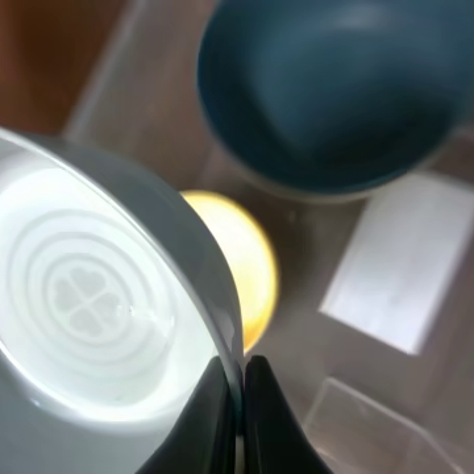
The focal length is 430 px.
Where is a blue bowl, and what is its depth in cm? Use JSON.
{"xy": [339, 79], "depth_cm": 29.9}
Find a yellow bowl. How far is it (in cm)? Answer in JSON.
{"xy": [236, 231], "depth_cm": 30.1}
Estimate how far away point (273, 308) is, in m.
0.318
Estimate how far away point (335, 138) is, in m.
0.302
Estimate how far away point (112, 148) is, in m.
0.385
